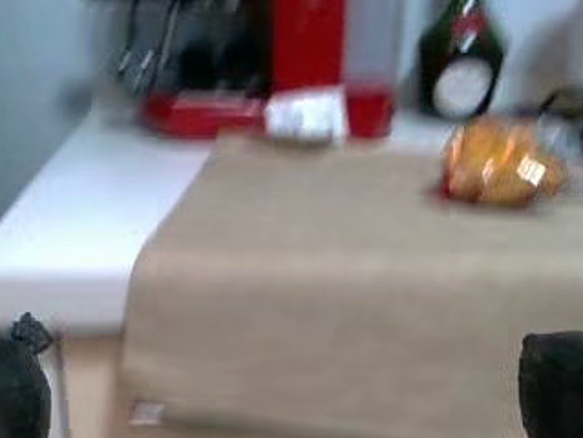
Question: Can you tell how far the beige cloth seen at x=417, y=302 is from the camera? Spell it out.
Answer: Four hundred nineteen millimetres

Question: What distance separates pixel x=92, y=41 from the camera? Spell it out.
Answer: Eight hundred sixty-four millimetres

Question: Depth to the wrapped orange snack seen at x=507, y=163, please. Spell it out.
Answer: Five hundred eight millimetres

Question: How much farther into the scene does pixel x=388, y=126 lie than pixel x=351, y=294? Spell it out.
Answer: Three hundred forty millimetres

